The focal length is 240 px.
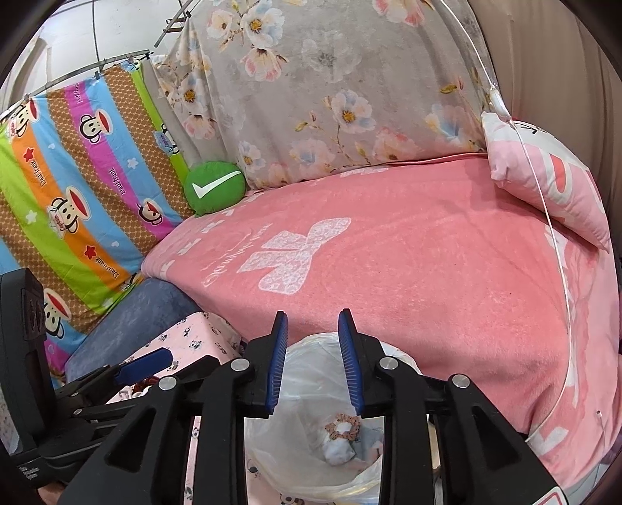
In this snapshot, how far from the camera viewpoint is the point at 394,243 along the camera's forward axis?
441 millimetres

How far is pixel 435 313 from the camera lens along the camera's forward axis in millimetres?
291

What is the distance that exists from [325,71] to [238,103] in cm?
43.6

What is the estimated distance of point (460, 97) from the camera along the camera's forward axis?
501mm

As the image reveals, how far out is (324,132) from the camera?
821 millimetres

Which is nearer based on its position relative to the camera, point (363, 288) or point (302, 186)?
point (363, 288)

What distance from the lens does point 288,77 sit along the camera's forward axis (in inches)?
27.51

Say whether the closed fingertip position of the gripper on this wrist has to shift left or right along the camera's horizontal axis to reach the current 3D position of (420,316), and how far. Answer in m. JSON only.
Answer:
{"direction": "right", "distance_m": 0.145}

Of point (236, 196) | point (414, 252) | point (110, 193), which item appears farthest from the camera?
point (236, 196)

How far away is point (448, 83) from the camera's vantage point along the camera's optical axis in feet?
1.608

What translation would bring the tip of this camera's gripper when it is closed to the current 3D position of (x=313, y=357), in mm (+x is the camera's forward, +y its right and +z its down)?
(239, 0, 118)

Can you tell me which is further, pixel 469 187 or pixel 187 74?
pixel 187 74

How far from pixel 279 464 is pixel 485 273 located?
0.396 meters

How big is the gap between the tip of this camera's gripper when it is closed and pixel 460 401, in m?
0.087

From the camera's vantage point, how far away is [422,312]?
0.986 feet

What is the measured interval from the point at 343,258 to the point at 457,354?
28.0cm

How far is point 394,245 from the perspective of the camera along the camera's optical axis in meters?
0.437

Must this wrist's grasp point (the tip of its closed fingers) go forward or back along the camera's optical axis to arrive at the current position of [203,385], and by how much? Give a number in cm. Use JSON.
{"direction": "back", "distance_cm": 6.1}

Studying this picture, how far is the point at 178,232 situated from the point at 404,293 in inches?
44.35

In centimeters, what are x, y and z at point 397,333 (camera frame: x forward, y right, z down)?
(29.8, 11.3, 9.5)

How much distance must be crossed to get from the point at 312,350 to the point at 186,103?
49.38 inches

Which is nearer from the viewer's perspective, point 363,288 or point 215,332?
point 363,288

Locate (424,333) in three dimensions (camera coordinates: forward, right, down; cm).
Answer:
(27.8, 14.4, 9.2)

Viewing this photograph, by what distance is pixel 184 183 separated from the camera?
115.3 centimetres

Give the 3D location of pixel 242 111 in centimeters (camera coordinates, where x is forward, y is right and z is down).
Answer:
(88.6, -31.0, -66.6)

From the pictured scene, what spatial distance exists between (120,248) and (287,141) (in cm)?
90.8

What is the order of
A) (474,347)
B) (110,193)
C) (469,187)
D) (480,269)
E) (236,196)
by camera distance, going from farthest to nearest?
(236,196) > (110,193) > (469,187) > (480,269) > (474,347)
